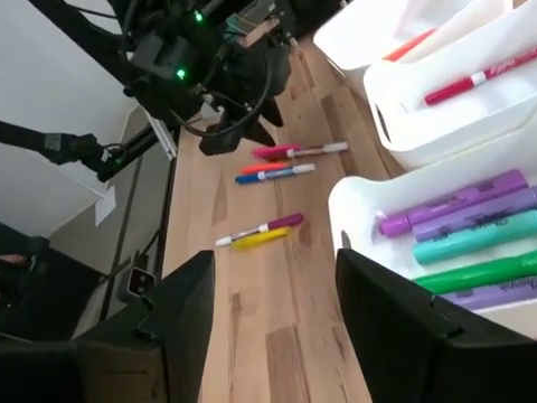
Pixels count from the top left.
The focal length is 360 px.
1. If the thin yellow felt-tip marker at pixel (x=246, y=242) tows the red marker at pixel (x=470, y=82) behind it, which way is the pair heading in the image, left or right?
left
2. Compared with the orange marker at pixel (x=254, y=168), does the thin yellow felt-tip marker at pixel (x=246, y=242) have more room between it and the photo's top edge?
yes
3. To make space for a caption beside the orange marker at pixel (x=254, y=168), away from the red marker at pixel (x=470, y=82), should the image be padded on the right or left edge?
left
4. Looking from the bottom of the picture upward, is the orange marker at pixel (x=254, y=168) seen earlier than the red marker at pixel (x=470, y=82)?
yes
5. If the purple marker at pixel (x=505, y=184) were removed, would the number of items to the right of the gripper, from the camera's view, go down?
yes
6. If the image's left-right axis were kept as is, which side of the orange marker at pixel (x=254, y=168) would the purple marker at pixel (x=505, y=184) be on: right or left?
right
